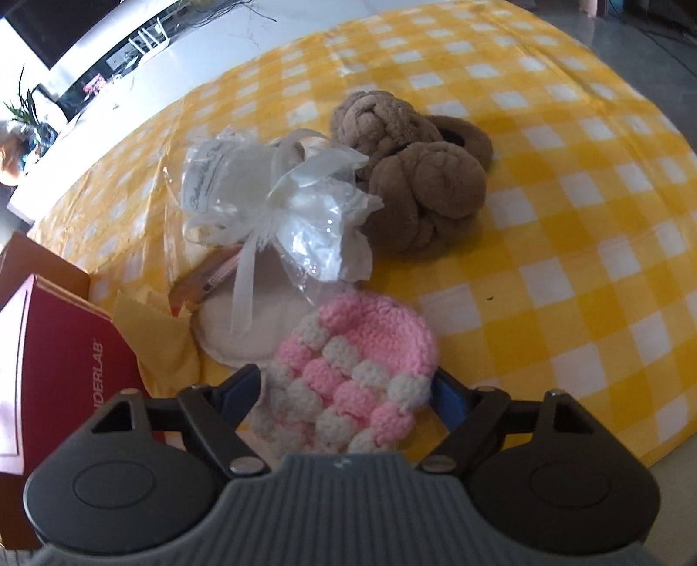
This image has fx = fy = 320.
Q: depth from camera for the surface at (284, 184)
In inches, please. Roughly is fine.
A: around 5 in
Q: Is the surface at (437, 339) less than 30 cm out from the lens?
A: yes
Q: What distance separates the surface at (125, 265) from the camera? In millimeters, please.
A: around 262 mm
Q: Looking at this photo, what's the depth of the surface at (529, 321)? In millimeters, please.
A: around 155 mm
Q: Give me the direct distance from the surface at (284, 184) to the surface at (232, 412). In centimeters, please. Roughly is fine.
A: around 10 cm
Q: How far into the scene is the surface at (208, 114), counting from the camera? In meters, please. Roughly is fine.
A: around 0.33 m
